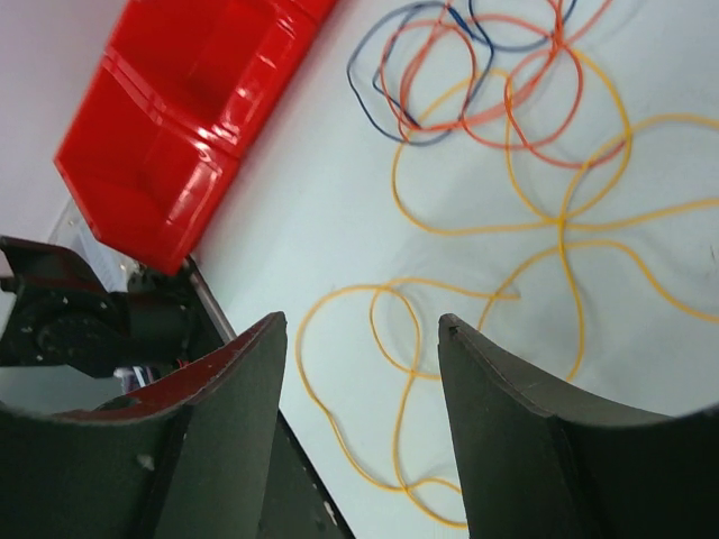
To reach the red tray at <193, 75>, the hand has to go left.
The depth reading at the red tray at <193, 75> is 45.0 centimeters.
